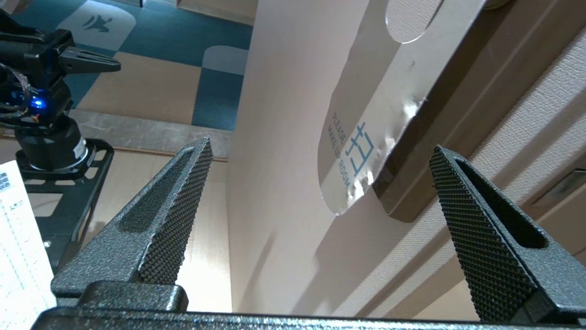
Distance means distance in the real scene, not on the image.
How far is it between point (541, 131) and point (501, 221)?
0.269ft

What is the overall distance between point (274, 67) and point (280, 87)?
0.277 feet

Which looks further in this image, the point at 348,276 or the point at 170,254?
the point at 348,276

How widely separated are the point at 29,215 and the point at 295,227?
1.060 ft

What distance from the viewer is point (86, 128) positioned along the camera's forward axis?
129.4 cm

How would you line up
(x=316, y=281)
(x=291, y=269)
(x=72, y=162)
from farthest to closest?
(x=72, y=162) → (x=291, y=269) → (x=316, y=281)

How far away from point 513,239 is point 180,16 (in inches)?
114.29

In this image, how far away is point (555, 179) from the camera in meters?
0.148

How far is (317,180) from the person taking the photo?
0.380 m

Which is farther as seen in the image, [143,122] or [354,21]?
[143,122]

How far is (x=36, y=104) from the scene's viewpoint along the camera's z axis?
0.428 m

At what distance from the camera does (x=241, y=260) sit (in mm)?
842

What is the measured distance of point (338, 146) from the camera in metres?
0.201

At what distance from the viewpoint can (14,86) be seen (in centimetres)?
40.4

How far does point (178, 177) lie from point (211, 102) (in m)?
1.716

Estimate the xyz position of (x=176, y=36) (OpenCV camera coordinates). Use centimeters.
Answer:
(-88.4, -95.9, 218.4)

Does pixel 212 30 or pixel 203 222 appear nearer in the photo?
pixel 203 222

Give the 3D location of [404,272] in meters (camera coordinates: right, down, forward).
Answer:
(0.081, 0.080, 0.219)

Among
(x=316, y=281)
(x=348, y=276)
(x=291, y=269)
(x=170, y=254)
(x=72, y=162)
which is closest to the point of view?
(x=170, y=254)

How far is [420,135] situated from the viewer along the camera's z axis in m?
0.187

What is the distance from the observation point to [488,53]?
0.482ft

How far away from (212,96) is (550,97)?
1770 millimetres

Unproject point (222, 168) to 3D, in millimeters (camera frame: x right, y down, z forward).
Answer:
(-330, 15, 1341)
